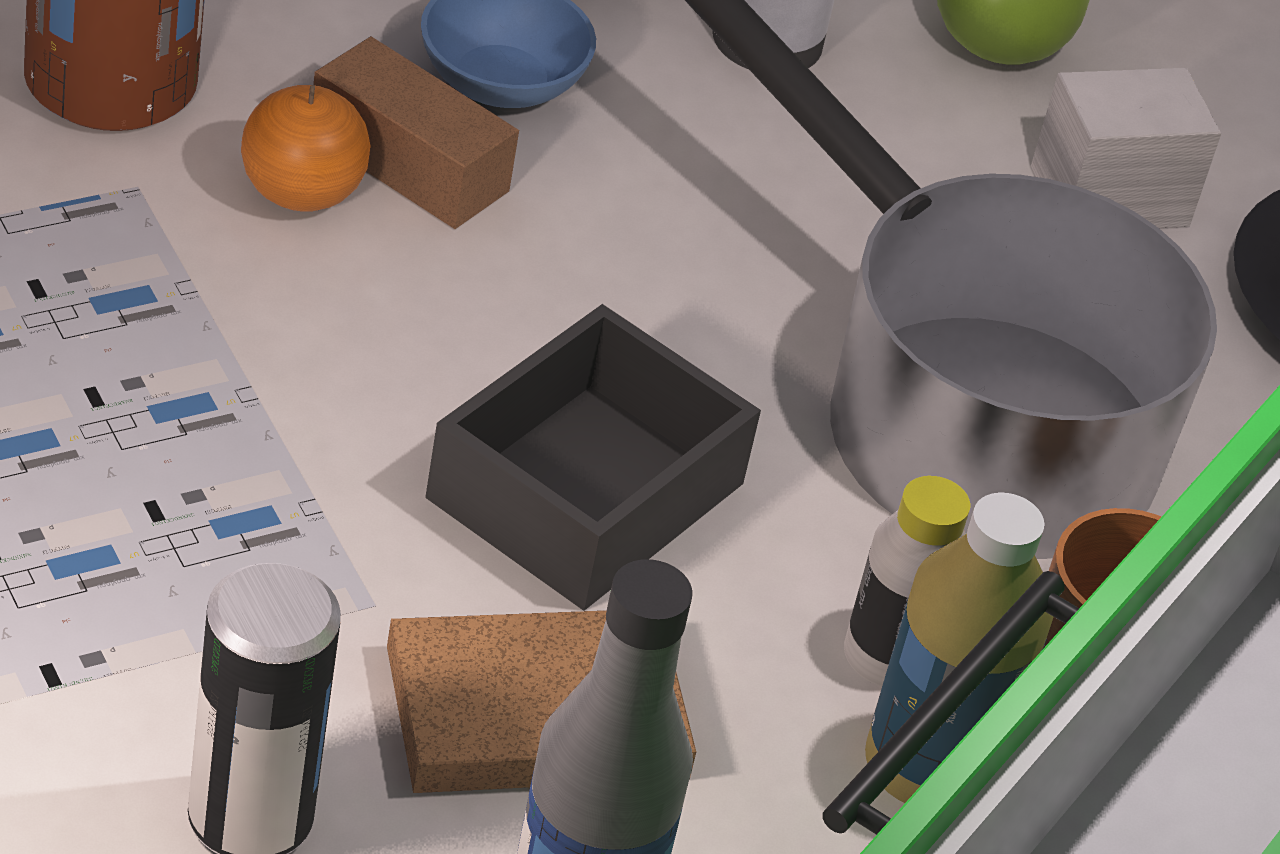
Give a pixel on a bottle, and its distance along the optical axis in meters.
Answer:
(618, 731), 1.360 meters

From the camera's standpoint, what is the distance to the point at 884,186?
5.688ft

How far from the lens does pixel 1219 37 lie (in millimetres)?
2017

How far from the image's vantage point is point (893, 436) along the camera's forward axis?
1681 mm

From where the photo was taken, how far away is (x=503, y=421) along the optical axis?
66.04 inches

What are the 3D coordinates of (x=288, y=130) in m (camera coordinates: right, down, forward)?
(-0.171, -0.145, 1.759)

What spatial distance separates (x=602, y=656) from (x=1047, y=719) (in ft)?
0.551

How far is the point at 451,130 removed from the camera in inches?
70.65

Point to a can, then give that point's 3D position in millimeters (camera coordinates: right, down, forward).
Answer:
(262,709), at (-150, 112, 1432)

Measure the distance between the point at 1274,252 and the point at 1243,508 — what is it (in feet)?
1.617

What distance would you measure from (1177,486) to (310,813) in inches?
19.22

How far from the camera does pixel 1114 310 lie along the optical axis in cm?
177.8

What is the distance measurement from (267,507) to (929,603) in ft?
1.066

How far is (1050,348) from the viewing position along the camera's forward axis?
5.916ft

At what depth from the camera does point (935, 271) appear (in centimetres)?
178.0

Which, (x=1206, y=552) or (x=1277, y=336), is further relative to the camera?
(x=1277, y=336)

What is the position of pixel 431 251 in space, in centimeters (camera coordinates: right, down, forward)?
(-10.4, -8.7, 179.2)

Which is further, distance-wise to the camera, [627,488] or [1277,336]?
[1277,336]

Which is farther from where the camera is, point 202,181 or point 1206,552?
point 202,181
